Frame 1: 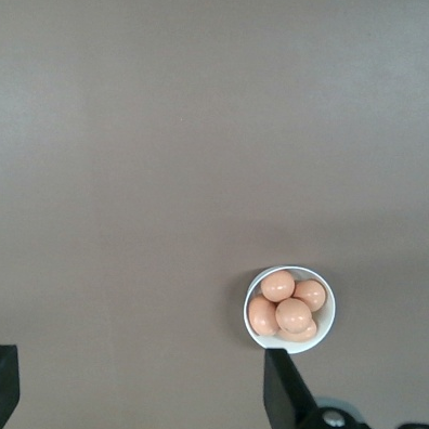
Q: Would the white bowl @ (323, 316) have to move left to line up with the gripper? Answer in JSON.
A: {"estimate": true}
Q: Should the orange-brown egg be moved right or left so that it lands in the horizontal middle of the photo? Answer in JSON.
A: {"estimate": "left"}
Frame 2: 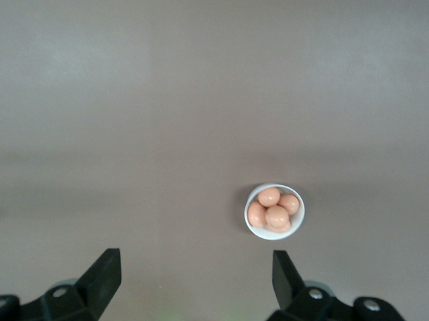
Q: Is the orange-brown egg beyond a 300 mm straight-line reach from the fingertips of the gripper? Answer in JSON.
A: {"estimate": true}
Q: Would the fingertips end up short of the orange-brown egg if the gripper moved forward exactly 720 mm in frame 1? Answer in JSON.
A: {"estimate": false}
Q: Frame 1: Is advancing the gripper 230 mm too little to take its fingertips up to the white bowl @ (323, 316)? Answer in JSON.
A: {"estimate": true}
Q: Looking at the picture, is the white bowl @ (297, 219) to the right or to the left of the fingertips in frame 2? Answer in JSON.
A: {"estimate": "right"}
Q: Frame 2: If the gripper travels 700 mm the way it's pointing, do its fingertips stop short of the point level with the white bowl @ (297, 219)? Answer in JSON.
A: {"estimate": false}
